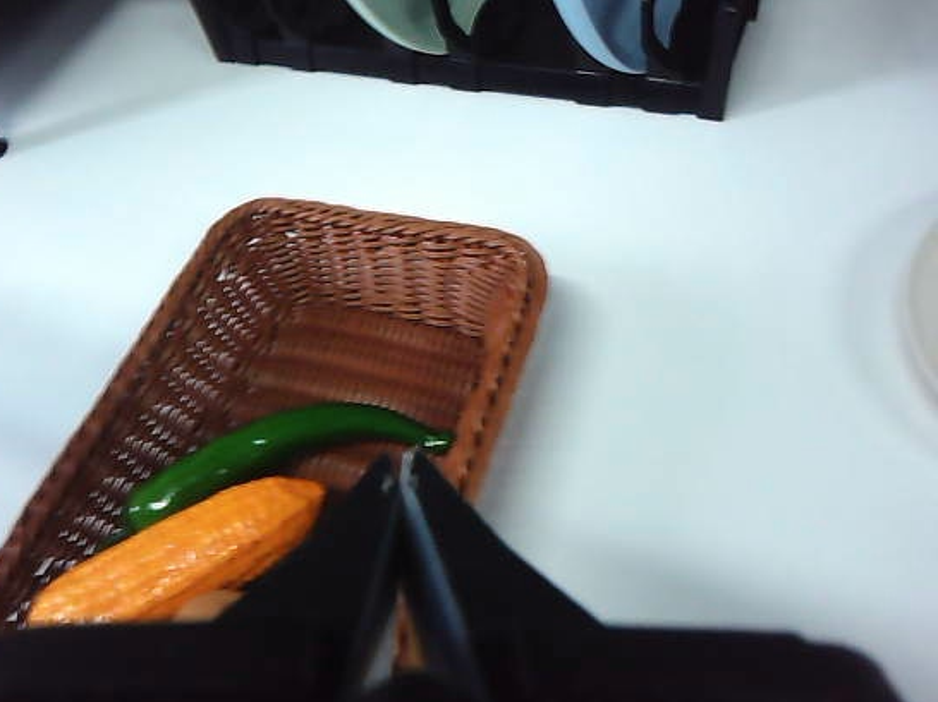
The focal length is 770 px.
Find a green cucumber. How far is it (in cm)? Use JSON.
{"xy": [275, 448], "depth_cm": 37.6}
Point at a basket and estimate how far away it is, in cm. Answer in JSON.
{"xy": [353, 270], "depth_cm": 44.2}
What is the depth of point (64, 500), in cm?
36.5
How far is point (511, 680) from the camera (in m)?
0.060
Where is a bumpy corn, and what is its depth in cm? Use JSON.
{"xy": [182, 556], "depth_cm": 33.6}
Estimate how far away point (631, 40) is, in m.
0.494
